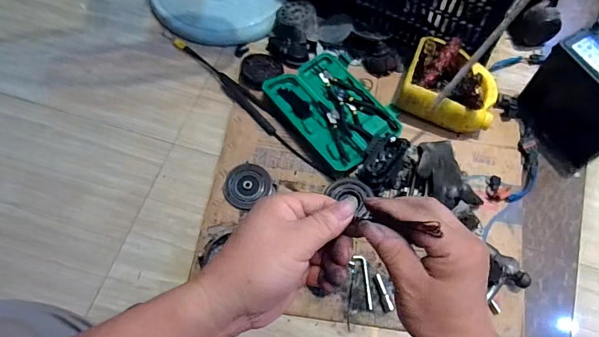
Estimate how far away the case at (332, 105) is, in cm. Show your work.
Opposite edges: (270, 78), (355, 169)
Physical span: about 29.1 cm
Span in the image = sqrt((355 - 270)^2 + (169 - 78)^2) = 125 px
Focal length: about 390 px
Distance = focal length * physical span / span in the image = 390 * 29.1 / 125 = 90.8 cm
